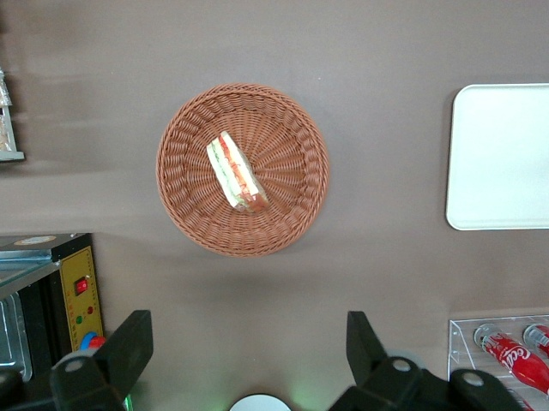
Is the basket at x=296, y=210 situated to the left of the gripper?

no

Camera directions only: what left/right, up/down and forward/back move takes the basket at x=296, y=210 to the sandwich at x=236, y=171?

9.8 centimetres left, then 6.0 centimetres up, then 8.5 centimetres back

